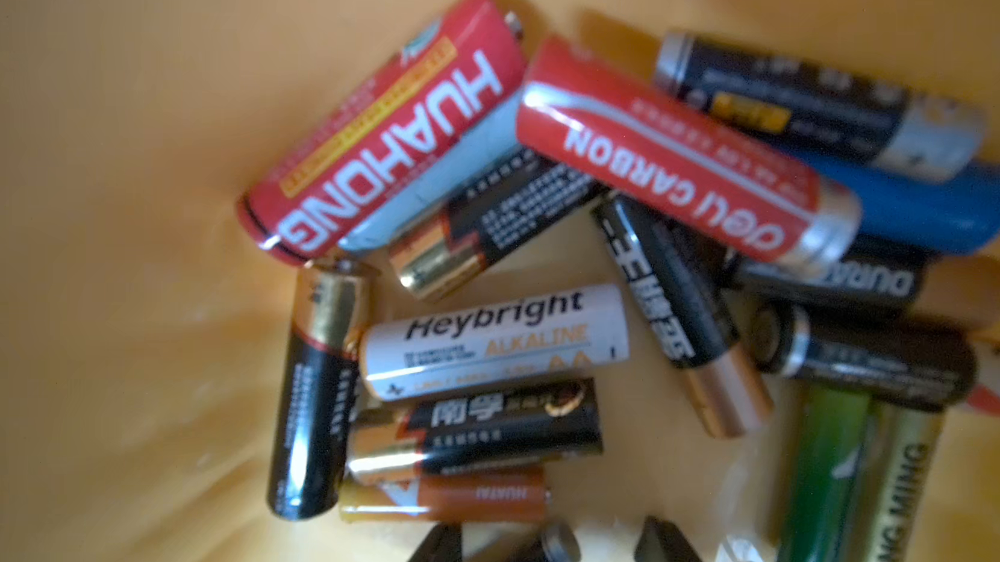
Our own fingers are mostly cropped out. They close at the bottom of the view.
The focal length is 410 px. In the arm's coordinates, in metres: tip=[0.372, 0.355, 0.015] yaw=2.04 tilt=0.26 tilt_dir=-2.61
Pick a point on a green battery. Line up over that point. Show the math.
Green battery: pixel (835, 410)
Going straight down, the gripper lands at: (549, 545)
Error right in the picture ≈ 0.057 m
Error up in the picture ≈ 0.035 m
Picture right, in the arm's axes = (cos(yaw), sin(yaw)) = (cos(2.04), sin(2.04)) = (-0.452, 0.892)
Picture up, in the arm's axes = (-sin(yaw), cos(yaw)) = (-0.892, -0.452)
Move = error right × picture right + error up × picture up = 0.057 × (-0.452, 0.892) + 0.035 × (-0.892, -0.452) = (-0.057, 0.035) m
New position = tip + move = (0.372, 0.355) + (-0.057, 0.035) = (0.315, 0.390) m
Distance to move = √((-0.057)² + 0.035²) = 0.067 m
Lined up to begin with (within 0.02 m)? 0.067 ≥ 0.02, so no
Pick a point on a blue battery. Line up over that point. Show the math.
Blue battery: pixel (948, 217)
Going straight down, the gripper lands at: (549, 545)
Error right in the picture ≈ 0.064 m
Error up in the picture ≈ 0.071 m
Picture right, in the arm's axes = (cos(yaw), sin(yaw)) = (cos(2.04), sin(2.04)) = (-0.452, 0.892)
Picture up, in the arm's axes = (-sin(yaw), cos(yaw)) = (-0.892, -0.452)
Move = error right × picture right + error up × picture up = 0.064 × (-0.452, 0.892) + 0.071 × (-0.892, -0.452) = (-0.092, 0.025) m
New position = tip + move = (0.372, 0.355) + (-0.092, 0.025) = (0.280, 0.380) m
Distance to move = √((-0.092)² + 0.025²) = 0.095 m
Lined up to begin with (within 0.02 m)? 0.095 ≥ 0.02, so no
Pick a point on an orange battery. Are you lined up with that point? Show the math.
Orange battery: pixel (494, 495)
Going straight down, the gripper lands at: (549, 545)
Error right in the picture ≈ -0.012 m
Error up in the picture ≈ 0.017 m
Picture right, in the arm's axes = (cos(yaw), sin(yaw)) = (cos(2.04), sin(2.04)) = (-0.452, 0.892)
Picture up, in the arm's axes = (-sin(yaw), cos(yaw)) = (-0.892, -0.452)
Move = error right × picture right + error up × picture up = -0.012 × (-0.452, 0.892) + 0.017 × (-0.892, -0.452) = (-0.010, -0.018) m
New position = tip + move = (0.372, 0.355) + (-0.010, -0.018) = (0.362, 0.337) m
Distance to move = √((-0.010)² + (-0.018)²) = 0.021 m
Lined up (within 0.02 m)? 0.021 ≥ 0.02, so no
